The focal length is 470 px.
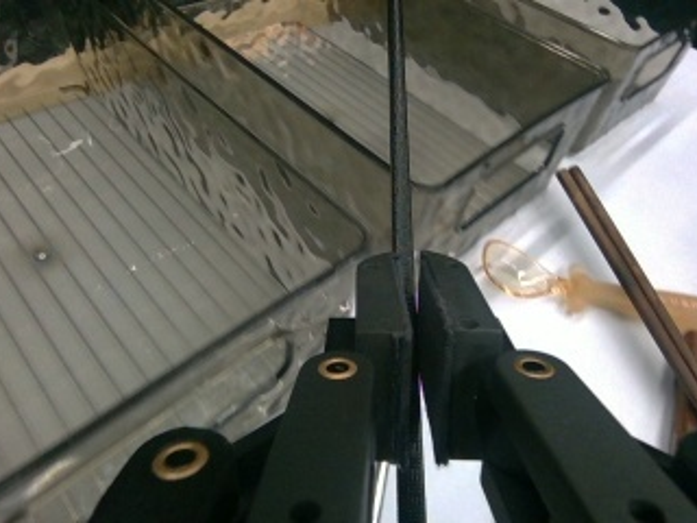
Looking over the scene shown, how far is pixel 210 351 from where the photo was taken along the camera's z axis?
120mm

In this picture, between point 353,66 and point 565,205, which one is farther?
point 353,66

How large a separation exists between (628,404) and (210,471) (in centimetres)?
21.3

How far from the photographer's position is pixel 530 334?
0.226 meters

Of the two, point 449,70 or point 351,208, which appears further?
point 449,70

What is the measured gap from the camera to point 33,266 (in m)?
0.218

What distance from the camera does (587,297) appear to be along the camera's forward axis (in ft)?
0.764

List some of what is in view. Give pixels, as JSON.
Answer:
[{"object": "thin black chopstick", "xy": [399, 131]}]

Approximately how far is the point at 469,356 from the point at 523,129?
150 mm

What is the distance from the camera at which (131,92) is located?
251 millimetres

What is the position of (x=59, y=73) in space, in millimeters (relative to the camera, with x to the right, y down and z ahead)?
(-175, -114, 290)

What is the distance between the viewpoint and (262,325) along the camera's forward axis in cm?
13.1

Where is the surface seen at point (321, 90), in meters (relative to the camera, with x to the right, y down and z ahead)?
(-0.019, -0.121, 0.336)

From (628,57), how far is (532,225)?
0.112 meters

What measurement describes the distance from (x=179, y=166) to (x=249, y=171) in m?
0.075

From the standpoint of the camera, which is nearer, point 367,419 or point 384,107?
point 367,419

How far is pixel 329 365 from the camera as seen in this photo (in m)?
0.073

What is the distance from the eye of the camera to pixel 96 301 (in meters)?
0.211
